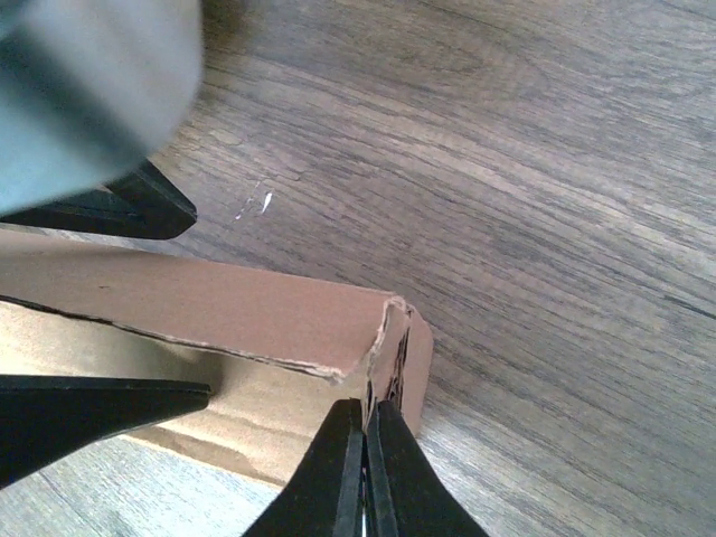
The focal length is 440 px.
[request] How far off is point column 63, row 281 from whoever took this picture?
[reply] 11.0 cm.
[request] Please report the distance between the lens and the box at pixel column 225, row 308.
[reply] 9.7 cm.
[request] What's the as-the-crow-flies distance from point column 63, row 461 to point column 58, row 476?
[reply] 0.7 cm.
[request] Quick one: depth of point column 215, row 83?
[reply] 26.3 cm.
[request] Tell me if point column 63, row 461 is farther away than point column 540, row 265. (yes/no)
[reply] Yes.
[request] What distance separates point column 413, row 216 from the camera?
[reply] 21.2 cm.
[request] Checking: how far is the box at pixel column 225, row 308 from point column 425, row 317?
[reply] 11.8 cm.
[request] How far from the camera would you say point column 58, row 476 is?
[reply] 22.0 cm.
